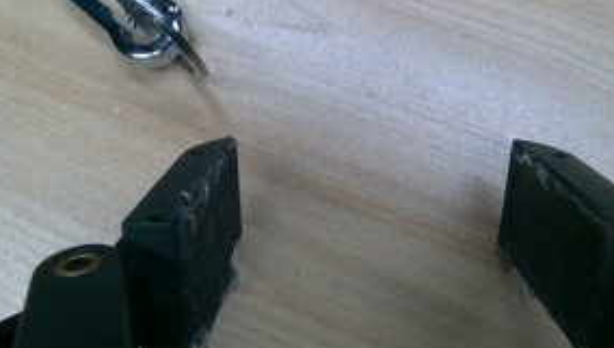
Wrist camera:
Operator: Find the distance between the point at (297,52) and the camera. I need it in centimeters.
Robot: 11.9 centimeters.
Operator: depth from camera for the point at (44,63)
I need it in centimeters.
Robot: 12.4 centimeters.
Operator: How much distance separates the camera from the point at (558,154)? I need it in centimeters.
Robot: 8.1 centimeters.
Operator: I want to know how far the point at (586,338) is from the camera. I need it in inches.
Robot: 2.7 inches.
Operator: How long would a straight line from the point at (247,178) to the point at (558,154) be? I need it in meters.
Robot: 0.067 meters.
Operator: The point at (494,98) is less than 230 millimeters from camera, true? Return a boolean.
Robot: True
